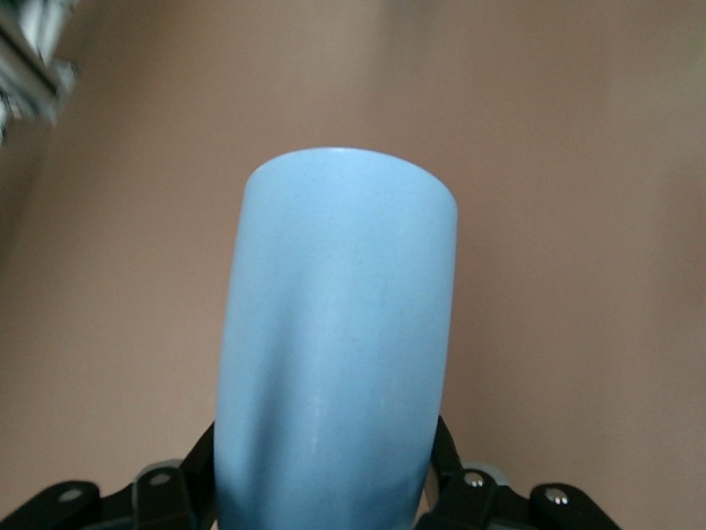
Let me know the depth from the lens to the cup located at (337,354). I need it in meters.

0.101m

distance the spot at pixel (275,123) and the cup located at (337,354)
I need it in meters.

0.477m

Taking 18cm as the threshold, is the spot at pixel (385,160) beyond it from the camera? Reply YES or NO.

NO

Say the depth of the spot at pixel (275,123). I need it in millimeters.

528mm

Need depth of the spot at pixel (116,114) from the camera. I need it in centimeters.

51.3cm

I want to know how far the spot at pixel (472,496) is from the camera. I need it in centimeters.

10.3cm

